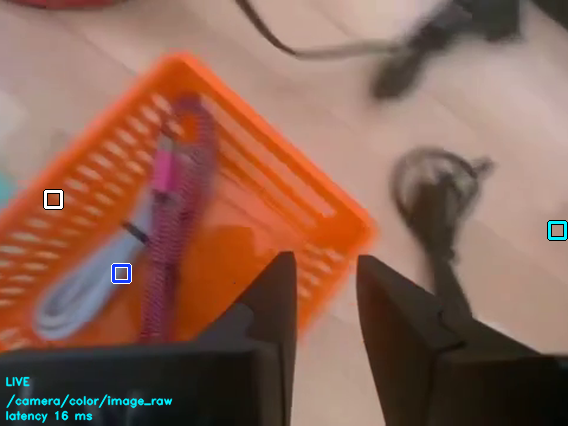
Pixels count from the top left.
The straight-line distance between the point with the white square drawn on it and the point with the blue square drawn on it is 49 mm.
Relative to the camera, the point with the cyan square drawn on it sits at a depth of 240 mm.
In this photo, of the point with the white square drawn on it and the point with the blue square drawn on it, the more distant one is the point with the blue square drawn on it.
